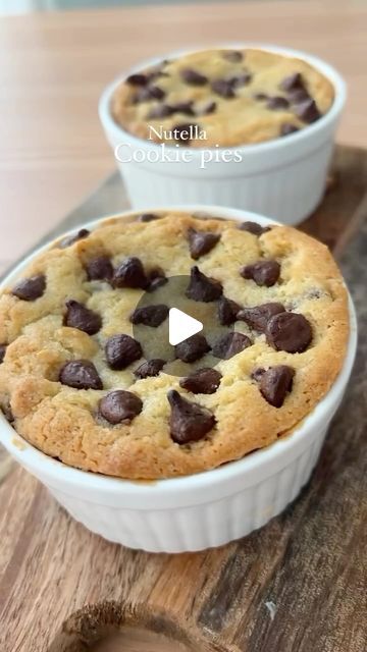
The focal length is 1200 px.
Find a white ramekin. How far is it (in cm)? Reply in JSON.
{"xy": [244, 181], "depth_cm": 41.2}
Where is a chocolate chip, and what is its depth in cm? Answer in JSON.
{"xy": [188, 420], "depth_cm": 30.8}
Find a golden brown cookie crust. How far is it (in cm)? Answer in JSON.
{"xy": [227, 112], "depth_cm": 41.8}
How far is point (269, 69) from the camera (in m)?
0.442
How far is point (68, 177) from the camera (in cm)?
47.0
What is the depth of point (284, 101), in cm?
42.0
